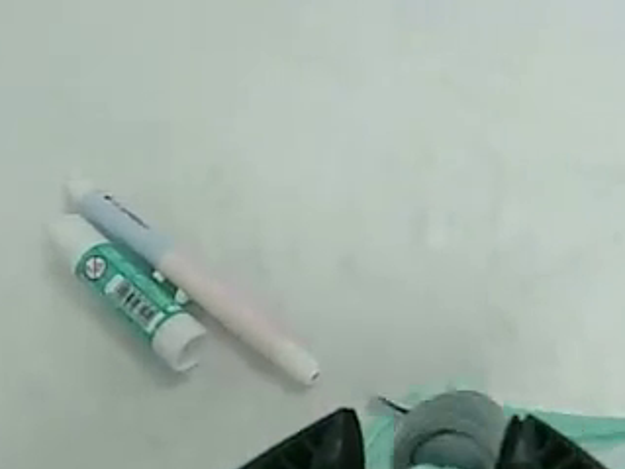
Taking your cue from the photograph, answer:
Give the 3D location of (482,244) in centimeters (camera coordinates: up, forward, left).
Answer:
(-0.3, 31.3, -6.1)

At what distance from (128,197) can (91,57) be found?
6.2 cm

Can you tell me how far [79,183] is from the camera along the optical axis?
0.362 m

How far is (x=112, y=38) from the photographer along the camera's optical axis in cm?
37.8

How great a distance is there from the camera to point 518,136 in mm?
317

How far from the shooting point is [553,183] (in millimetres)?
310

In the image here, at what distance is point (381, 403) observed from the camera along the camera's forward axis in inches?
12.22

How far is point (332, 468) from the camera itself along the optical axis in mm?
119

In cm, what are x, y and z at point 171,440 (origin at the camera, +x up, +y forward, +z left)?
(-7.7, 33.3, 5.3)

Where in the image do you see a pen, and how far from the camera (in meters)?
(228, 307), 0.325 meters

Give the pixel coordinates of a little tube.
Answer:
(126, 291)

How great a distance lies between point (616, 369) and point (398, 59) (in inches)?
5.50

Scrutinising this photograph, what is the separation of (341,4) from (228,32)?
0.047 m

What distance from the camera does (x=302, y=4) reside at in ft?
1.160

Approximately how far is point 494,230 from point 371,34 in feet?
0.296

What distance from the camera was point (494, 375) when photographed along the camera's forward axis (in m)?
0.301
